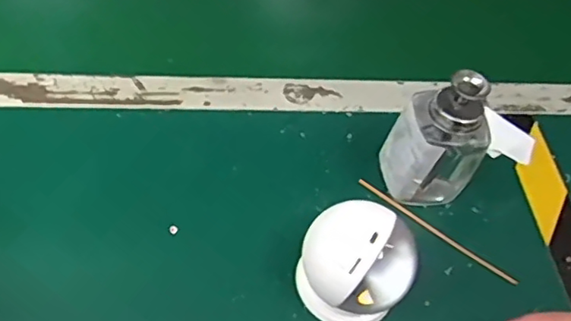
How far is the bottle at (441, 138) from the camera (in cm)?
46.0
